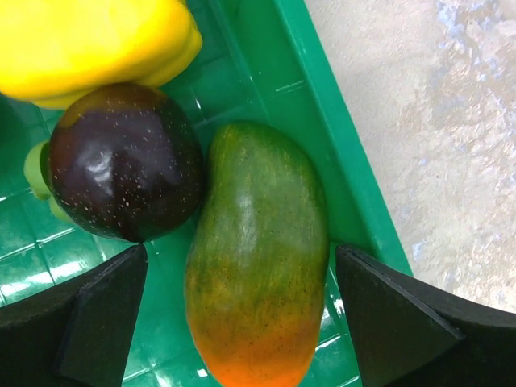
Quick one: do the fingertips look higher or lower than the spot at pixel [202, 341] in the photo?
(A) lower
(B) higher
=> (B)
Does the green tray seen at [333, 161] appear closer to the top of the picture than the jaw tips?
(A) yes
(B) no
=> (A)
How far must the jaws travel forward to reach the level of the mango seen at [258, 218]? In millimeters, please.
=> 5 mm.
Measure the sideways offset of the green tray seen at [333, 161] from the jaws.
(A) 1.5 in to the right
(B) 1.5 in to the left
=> (A)
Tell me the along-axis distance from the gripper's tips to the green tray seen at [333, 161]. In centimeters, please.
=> 2.4 cm.
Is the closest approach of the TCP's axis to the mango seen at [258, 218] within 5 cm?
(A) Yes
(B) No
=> (A)
